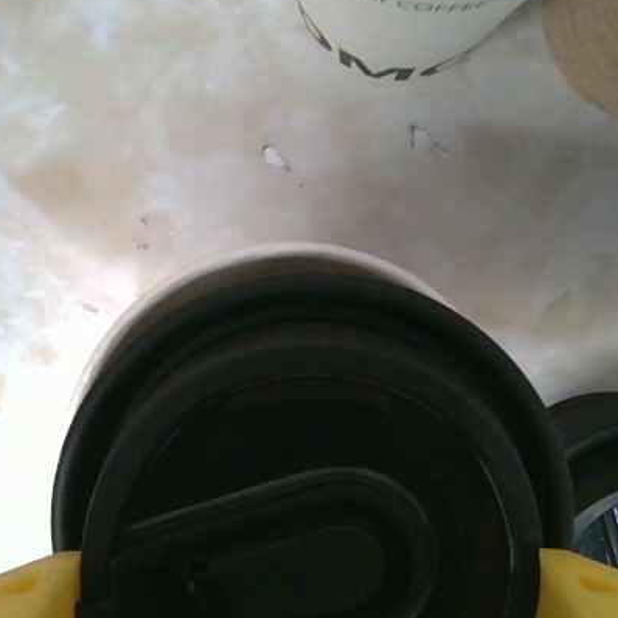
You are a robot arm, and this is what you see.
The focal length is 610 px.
**If this were one lens of a stereo pair, which would show the larger disparity between left and right images: the black lid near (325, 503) or the paper cup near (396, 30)?
1) the paper cup 2) the black lid**
2)

**Which would a tape measure from the camera show a smaller reading for, the black lid or the paper cup?
1) the black lid 2) the paper cup**
1)

